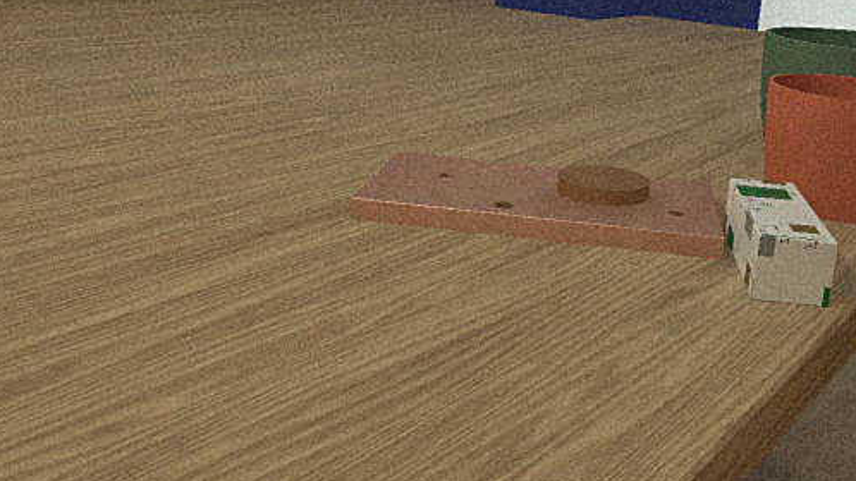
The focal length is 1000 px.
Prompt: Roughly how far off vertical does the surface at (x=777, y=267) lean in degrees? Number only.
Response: 0

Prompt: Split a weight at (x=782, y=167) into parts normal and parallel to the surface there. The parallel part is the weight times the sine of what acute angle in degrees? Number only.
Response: 84

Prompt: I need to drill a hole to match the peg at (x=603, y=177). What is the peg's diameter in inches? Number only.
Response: 2.0

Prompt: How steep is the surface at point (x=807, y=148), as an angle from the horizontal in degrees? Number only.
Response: 85

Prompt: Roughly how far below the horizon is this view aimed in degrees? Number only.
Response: 19

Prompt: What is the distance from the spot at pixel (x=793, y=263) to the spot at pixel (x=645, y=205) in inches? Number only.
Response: 4.5

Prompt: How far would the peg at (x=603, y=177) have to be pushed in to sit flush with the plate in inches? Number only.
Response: 0.3

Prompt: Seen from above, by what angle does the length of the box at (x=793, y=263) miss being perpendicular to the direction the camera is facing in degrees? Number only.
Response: 81

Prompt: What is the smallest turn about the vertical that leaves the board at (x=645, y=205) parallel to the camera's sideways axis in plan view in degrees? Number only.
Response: 12

